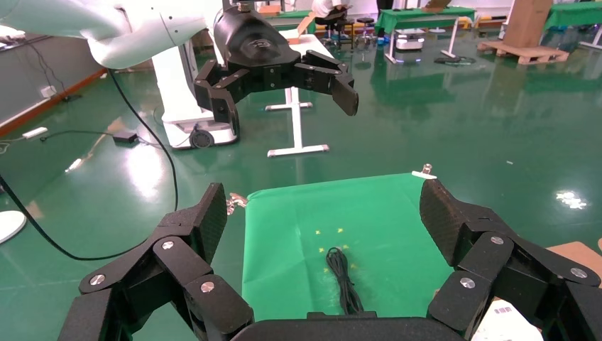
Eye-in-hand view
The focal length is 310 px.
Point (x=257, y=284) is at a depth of 0.68 meters.
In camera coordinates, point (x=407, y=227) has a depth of 0.80 meters.
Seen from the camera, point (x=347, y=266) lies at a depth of 0.70 meters.
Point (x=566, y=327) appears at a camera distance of 0.08 meters.
